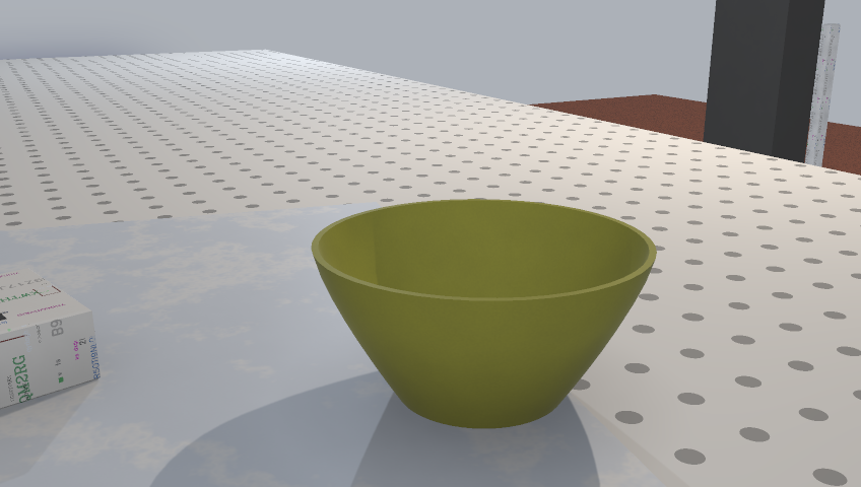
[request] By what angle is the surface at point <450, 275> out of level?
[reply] ~62 degrees
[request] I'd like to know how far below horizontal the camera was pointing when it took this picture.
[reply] ~17 degrees
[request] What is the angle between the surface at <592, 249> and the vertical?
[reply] ~22 degrees
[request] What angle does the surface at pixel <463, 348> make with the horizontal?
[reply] ~64 degrees
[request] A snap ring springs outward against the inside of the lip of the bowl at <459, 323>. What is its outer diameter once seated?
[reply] ~0.117m
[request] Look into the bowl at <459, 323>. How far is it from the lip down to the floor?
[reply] ~0.052m
